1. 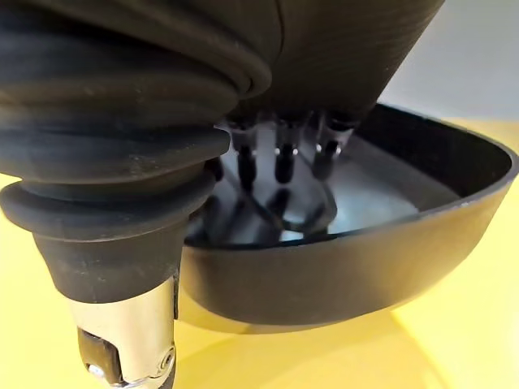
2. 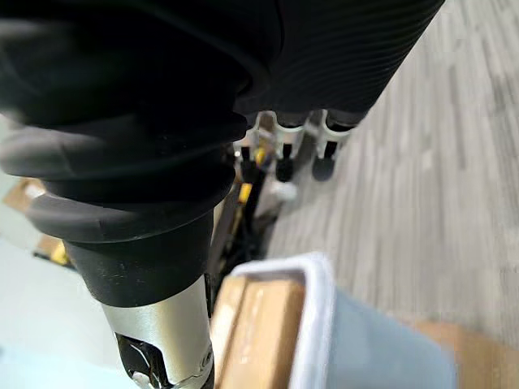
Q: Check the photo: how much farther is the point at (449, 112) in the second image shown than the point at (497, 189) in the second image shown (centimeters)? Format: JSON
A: {"value_cm": 21.8}
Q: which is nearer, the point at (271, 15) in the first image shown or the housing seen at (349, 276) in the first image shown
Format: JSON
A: {"value": "point at (271, 15) in the first image shown"}
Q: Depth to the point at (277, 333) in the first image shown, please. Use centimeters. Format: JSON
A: {"value_cm": 11.1}
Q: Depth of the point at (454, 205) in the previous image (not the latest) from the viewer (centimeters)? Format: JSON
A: {"value_cm": 9.5}
